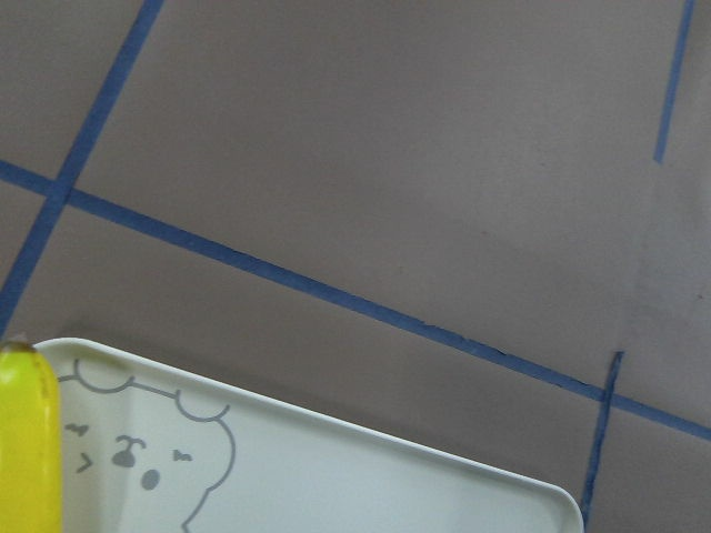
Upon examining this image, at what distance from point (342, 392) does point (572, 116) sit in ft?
0.939

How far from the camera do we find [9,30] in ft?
0.926

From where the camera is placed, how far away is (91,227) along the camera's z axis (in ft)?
0.937

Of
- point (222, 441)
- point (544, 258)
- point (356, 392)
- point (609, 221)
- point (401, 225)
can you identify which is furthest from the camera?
point (609, 221)

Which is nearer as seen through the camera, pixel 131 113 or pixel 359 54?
pixel 131 113

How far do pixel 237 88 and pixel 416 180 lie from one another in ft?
0.433

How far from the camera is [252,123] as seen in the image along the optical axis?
32.4cm

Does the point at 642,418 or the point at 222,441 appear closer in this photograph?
the point at 222,441

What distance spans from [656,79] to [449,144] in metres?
0.227

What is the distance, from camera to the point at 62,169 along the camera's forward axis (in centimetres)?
28.4

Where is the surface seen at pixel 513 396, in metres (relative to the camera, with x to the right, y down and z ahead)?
(0.112, 0.091, 0.366)

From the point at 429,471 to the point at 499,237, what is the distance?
6.71 inches

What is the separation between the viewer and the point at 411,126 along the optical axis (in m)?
0.363

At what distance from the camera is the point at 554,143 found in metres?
0.406

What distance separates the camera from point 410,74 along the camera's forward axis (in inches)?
14.45

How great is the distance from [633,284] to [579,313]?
0.062 m

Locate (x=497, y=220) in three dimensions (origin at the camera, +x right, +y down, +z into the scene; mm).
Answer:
(103, -36, 379)

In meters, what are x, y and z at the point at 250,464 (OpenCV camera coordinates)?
(-0.061, 0.113, 0.299)

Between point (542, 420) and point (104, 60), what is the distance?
370mm

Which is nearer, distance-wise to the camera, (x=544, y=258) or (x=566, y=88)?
(x=544, y=258)

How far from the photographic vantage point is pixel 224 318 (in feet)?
0.999

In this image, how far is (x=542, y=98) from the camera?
0.406 metres

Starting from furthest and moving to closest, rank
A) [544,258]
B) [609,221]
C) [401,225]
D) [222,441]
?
[609,221], [544,258], [401,225], [222,441]
